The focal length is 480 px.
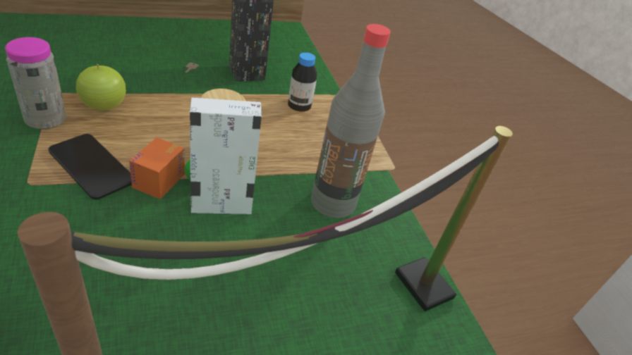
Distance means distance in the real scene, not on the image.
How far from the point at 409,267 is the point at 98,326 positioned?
0.41 m

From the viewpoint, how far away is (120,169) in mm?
752

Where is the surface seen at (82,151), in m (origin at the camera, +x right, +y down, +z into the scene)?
(-0.374, -0.041, 0.768)

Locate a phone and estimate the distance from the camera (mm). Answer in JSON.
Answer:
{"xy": [91, 165], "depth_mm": 747}

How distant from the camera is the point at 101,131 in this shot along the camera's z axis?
32.51 inches

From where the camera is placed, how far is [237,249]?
40.8 centimetres

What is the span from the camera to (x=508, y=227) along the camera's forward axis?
7.181 feet

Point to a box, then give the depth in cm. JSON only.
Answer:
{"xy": [157, 167], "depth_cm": 69.9}

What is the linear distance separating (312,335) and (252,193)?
225 millimetres

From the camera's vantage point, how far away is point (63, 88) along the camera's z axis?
35.49 inches

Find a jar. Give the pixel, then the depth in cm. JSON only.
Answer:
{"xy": [36, 82], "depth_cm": 74.3}

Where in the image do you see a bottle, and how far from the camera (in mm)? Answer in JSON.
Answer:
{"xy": [302, 83], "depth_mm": 928}

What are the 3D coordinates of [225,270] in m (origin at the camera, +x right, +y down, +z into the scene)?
(-0.080, 0.081, 0.420)

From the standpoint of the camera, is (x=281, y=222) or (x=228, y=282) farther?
(x=281, y=222)

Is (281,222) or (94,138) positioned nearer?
(281,222)

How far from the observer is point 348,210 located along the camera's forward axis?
76.1 centimetres

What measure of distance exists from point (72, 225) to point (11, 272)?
95 mm

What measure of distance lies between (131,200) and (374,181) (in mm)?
402

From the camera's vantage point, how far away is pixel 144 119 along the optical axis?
87.0cm

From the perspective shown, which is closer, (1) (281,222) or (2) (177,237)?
(2) (177,237)

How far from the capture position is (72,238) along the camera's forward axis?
1.029 ft
